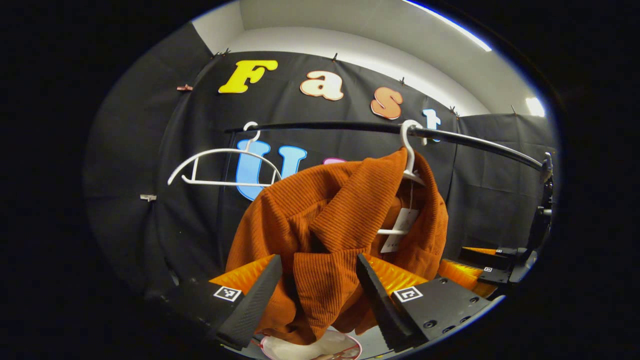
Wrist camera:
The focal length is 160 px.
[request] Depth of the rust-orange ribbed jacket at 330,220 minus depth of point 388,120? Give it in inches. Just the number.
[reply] -24.7
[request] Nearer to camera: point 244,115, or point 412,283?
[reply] point 412,283
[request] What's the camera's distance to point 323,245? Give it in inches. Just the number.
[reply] 6.9
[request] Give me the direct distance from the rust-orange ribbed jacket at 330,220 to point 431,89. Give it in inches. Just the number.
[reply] 64.7
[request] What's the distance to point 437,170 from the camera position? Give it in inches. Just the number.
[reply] 33.1
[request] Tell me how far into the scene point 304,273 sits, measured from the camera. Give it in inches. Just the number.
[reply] 6.3
